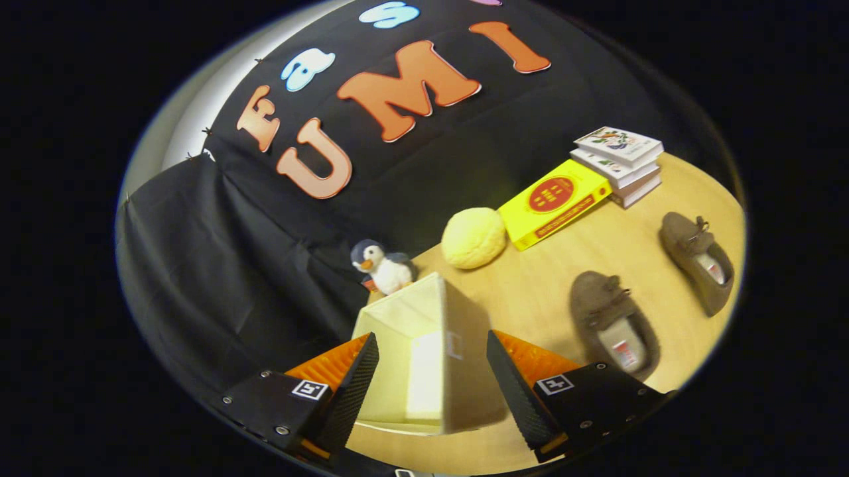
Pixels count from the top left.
If the image were flipped top to bottom before planning, on which side, left or right, would the box located at 573,187 appear? Right
In the picture, is moving to the box located at 573,187 from the centre a move towards or away from the left edge? Away from
